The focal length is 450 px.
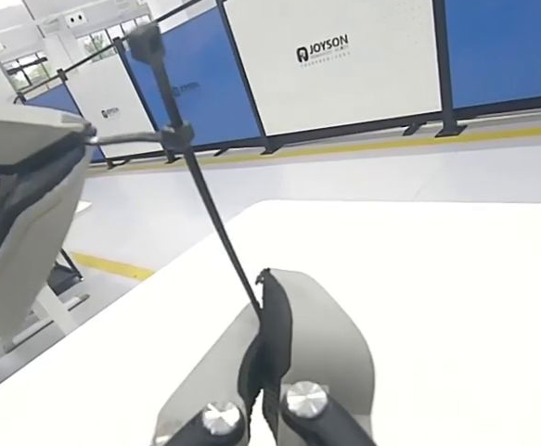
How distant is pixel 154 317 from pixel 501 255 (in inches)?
14.75

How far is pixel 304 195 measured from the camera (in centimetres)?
234.6

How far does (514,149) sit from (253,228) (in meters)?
1.795

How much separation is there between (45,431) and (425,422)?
0.341 meters

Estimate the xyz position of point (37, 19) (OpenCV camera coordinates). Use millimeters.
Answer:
(-2765, -2345, 5568)

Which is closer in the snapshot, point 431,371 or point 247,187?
point 431,371

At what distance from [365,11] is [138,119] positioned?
2.347 meters

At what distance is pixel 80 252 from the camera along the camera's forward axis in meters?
2.773

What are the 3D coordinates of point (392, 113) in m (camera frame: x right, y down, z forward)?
(0.736, -0.611, 2.646)

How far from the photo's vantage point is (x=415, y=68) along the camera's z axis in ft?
8.048

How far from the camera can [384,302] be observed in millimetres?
379

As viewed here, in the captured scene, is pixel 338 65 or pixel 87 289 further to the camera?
pixel 338 65

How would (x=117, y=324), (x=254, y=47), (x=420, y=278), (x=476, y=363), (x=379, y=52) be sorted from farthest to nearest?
(x=254, y=47) → (x=379, y=52) → (x=117, y=324) → (x=420, y=278) → (x=476, y=363)

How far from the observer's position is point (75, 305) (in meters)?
2.153

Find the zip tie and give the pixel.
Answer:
(220,220)

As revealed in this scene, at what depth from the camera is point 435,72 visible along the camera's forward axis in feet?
7.881

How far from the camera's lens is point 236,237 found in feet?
2.021

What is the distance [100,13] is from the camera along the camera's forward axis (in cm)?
590.5
